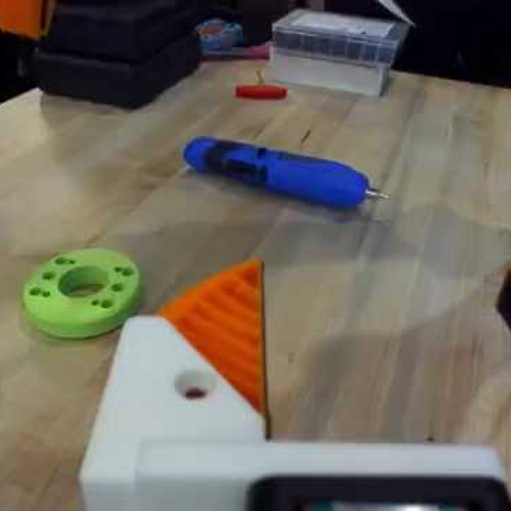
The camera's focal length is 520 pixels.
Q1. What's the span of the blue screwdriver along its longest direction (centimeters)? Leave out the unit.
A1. 22.8

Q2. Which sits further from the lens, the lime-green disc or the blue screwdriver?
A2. blue screwdriver

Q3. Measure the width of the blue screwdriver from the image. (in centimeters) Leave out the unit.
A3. 4.1

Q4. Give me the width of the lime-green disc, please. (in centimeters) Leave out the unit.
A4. 8.4

